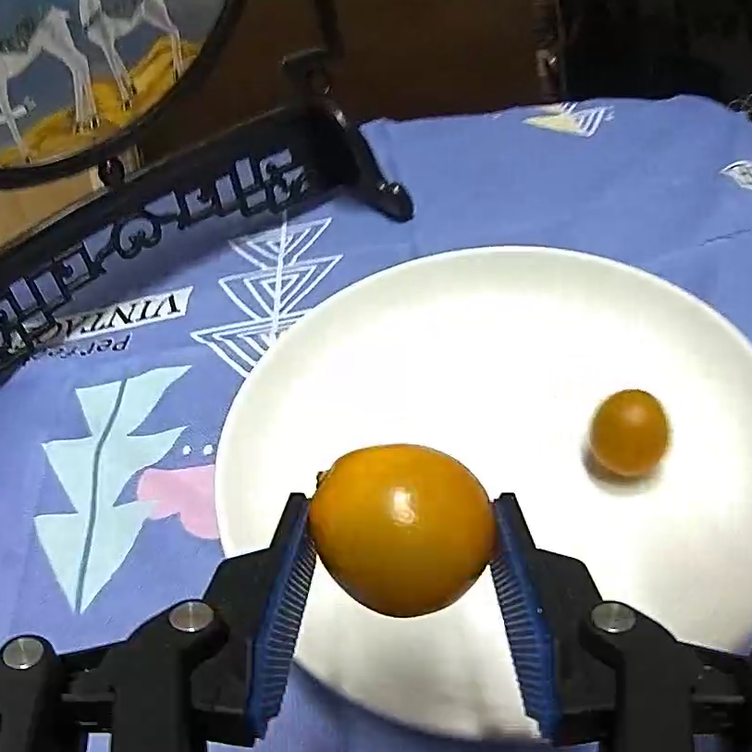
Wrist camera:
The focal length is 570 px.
- Explaining to a person looking back at the camera: is the yellow-orange fruit at pixel (401, 527) on their left or right relative to the small orange fruit at pixel (631, 433)?
= right
- If a robot cleared objects in order of distance from the camera, farthest first, would the small orange fruit at pixel (631, 433) be cleared before the yellow-orange fruit at pixel (401, 527)?
= yes
- Which would survive longer if the image were gradually cropped from the left: the yellow-orange fruit at pixel (401, 527) or the small orange fruit at pixel (631, 433)?
= the small orange fruit
- In a re-render with exponential distance fog, which would show stronger contrast, the yellow-orange fruit at pixel (401, 527) or the small orange fruit at pixel (631, 433)?
= the yellow-orange fruit
